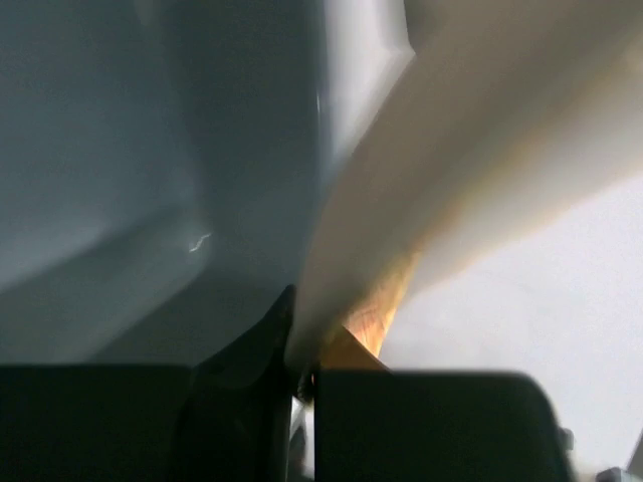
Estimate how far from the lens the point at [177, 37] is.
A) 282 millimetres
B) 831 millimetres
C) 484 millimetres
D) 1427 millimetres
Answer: A
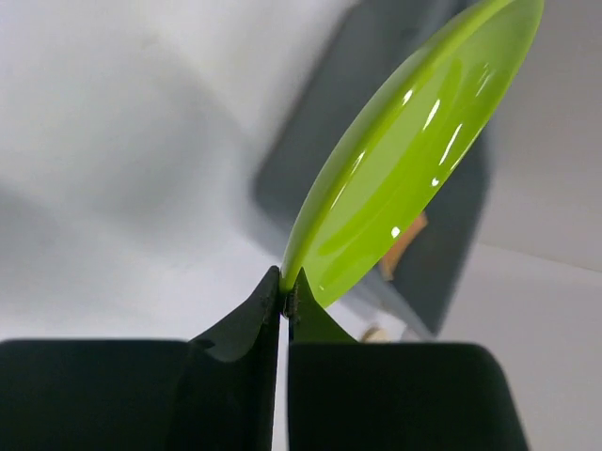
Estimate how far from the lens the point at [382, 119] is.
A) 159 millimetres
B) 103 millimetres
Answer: B
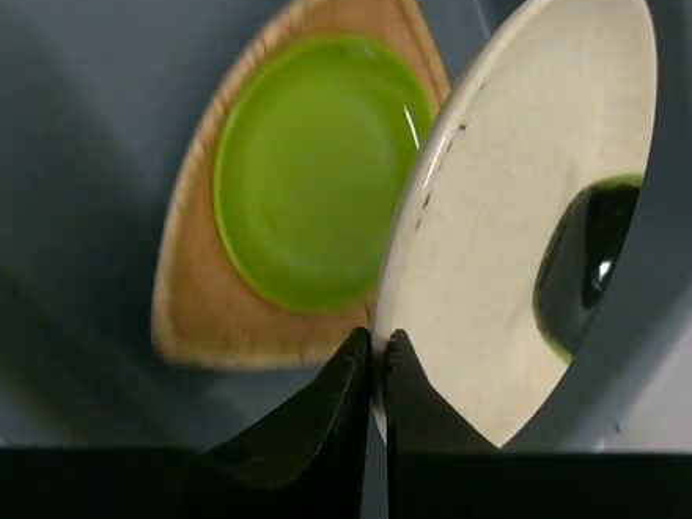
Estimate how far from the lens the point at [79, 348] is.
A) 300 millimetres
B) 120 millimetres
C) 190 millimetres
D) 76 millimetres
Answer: A
